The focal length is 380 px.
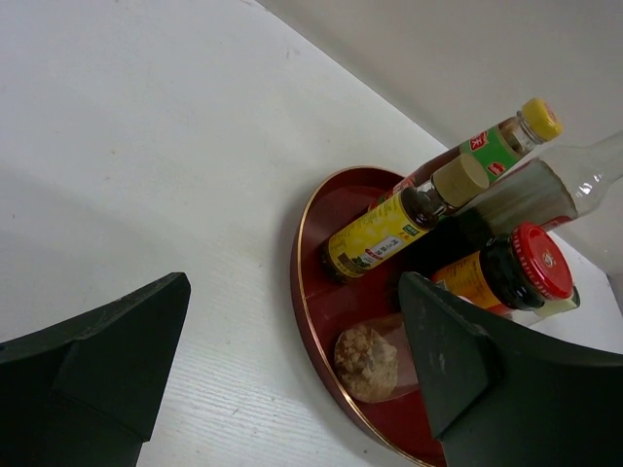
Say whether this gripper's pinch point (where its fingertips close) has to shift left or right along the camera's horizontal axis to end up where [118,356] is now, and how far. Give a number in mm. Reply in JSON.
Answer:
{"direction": "left", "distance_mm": 42}

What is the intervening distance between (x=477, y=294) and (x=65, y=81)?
36.6cm

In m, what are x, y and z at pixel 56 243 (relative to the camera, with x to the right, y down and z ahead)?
(-0.152, 0.003, 0.232)

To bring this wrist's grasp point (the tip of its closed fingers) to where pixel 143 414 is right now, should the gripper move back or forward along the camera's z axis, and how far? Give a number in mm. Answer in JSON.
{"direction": "back", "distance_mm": 41}

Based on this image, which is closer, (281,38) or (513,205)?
(513,205)

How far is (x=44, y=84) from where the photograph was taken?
27.5cm

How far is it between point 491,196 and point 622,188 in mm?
484

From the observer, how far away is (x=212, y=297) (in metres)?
0.274

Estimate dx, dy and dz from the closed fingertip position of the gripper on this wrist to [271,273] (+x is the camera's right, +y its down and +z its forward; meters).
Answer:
(-0.022, 0.012, 0.163)

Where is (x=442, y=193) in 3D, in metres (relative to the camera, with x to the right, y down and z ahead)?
(0.093, -0.031, 0.254)

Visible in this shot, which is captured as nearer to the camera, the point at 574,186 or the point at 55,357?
the point at 55,357

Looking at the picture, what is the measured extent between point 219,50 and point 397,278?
309mm

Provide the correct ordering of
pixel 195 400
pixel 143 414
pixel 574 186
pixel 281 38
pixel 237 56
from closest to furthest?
pixel 143 414 < pixel 195 400 < pixel 574 186 < pixel 237 56 < pixel 281 38

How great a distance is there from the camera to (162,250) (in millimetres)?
268

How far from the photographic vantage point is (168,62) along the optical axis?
13.99 inches

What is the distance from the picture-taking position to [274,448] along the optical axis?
25.0 centimetres

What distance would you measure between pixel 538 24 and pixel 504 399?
0.590m

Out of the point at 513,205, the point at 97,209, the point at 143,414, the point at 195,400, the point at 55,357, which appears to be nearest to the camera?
the point at 55,357

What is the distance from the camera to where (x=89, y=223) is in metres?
0.248

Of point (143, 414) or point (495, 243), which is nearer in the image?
point (143, 414)

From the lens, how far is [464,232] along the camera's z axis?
377 millimetres

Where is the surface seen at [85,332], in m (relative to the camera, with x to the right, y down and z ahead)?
(-0.050, 0.021, 0.086)

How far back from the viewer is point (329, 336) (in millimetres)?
312

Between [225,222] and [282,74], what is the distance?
0.774ft

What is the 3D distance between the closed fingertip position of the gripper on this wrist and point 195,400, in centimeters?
13.6

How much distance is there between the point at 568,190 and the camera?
319mm
